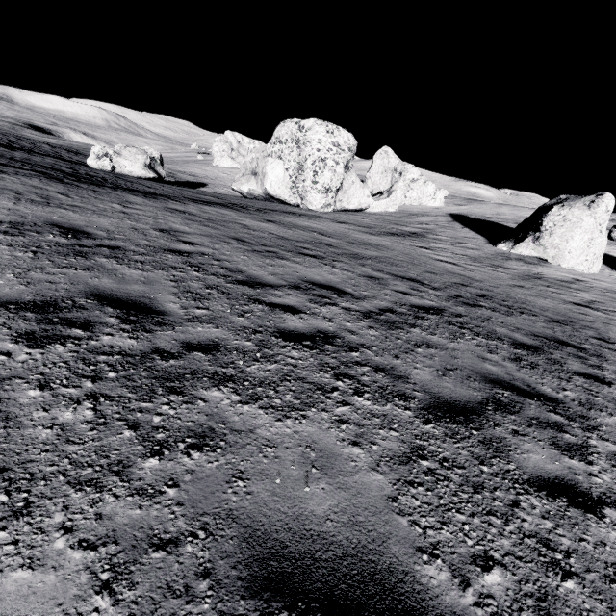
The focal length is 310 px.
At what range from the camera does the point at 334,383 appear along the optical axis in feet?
11.7

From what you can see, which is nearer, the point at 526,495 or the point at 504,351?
the point at 526,495

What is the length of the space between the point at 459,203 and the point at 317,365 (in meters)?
47.4

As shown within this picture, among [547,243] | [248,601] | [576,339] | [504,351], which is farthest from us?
[547,243]

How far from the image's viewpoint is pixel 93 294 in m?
4.25

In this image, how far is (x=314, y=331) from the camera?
4.77 meters

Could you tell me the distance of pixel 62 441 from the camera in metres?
2.16

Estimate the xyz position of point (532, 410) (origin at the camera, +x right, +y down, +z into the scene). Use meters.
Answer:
(2.98, 1.36, 4.08)

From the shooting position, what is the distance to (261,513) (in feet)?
6.57

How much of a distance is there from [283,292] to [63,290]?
135 inches

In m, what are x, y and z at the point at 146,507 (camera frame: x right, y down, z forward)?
(-0.99, 1.22, 1.88)

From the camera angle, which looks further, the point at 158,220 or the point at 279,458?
the point at 158,220

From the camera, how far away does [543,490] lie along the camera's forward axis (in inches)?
110

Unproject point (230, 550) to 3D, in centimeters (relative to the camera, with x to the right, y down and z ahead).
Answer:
(-45, 139, 177)

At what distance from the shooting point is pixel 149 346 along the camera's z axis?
3.43 metres

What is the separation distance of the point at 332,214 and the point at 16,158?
20967 mm

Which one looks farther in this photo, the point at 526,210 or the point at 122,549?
the point at 526,210

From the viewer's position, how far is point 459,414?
359 centimetres

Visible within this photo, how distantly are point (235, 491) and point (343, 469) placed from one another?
2.84 ft

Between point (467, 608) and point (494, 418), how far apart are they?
7.72 ft

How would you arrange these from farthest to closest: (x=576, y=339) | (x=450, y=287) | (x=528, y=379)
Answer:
1. (x=450, y=287)
2. (x=576, y=339)
3. (x=528, y=379)

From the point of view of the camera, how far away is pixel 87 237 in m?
6.46

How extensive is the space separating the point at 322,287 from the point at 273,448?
482 centimetres
